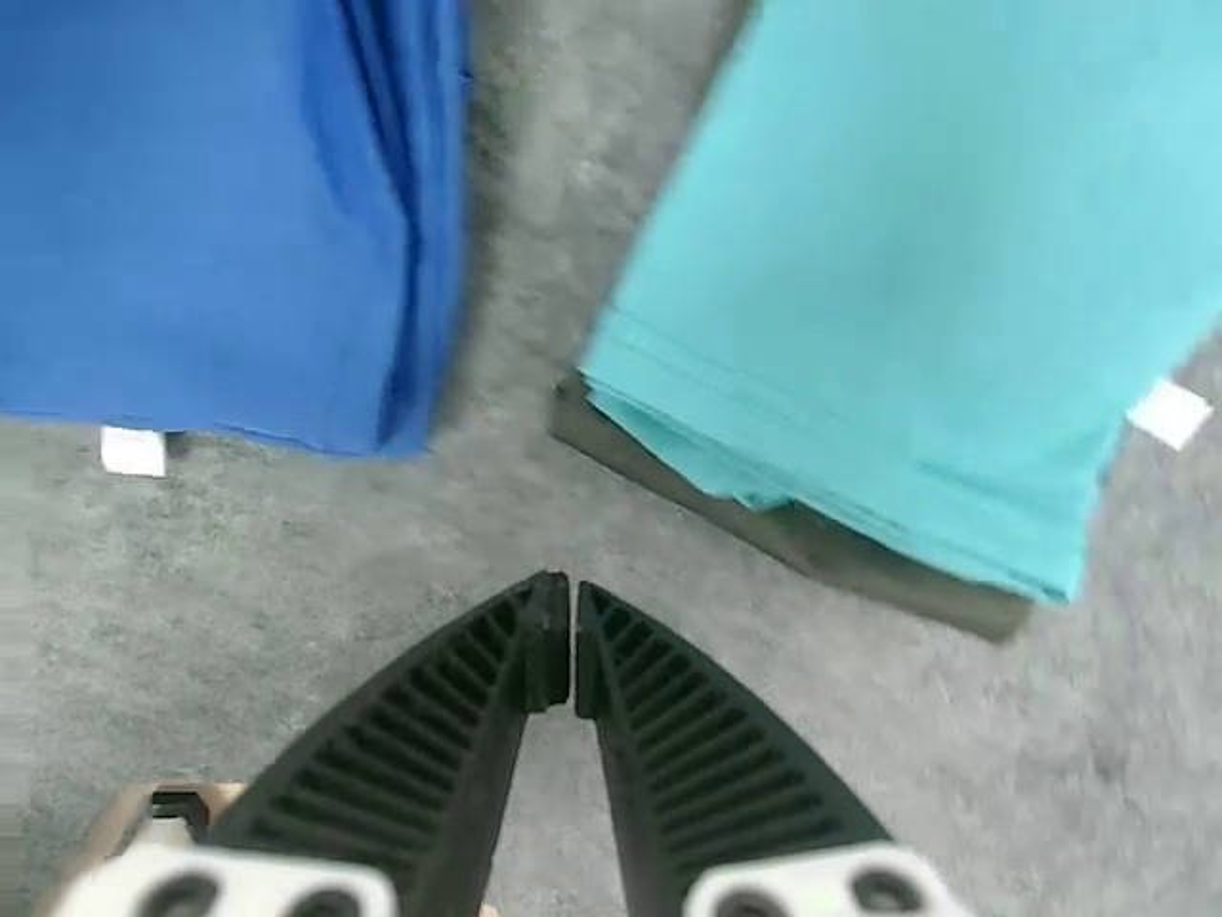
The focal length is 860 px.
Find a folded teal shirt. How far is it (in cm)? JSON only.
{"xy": [917, 287], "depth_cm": 21.9}
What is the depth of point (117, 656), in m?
0.251
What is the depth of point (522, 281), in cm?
25.6
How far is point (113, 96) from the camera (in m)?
0.216
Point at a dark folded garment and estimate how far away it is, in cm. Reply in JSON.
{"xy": [917, 598], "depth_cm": 25.5}
